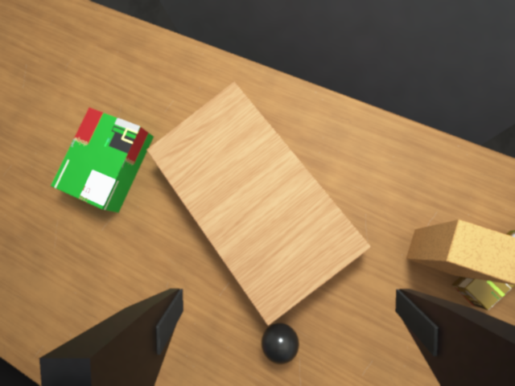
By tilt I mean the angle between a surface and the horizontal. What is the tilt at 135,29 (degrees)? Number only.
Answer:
0
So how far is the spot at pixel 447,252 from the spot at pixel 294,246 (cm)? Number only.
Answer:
14.4
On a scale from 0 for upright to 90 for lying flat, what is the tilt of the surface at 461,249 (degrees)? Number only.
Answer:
90
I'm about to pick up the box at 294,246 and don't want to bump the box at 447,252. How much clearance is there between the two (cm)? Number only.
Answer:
4.8
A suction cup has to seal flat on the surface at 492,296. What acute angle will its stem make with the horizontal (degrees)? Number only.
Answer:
90
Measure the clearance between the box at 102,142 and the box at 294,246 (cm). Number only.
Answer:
2.9
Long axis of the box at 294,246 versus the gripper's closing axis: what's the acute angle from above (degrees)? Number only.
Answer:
53
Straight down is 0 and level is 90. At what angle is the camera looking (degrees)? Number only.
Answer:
14
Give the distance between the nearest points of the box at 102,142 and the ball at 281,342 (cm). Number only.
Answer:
24.8
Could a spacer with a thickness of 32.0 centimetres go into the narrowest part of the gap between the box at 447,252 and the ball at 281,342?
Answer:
No.
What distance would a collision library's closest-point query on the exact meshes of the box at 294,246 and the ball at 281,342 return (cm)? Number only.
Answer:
0.5
